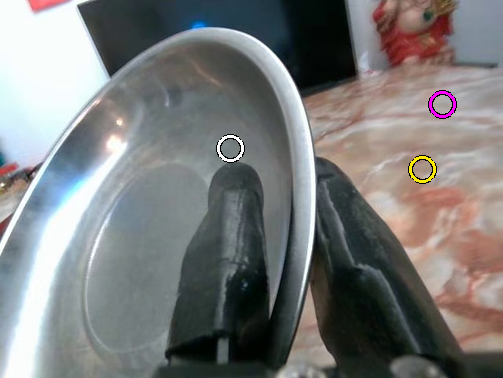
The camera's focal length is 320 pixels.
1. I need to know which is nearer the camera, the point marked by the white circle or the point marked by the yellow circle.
The point marked by the white circle
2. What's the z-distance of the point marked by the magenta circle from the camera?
52 centimetres
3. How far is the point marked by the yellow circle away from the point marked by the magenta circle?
23 centimetres
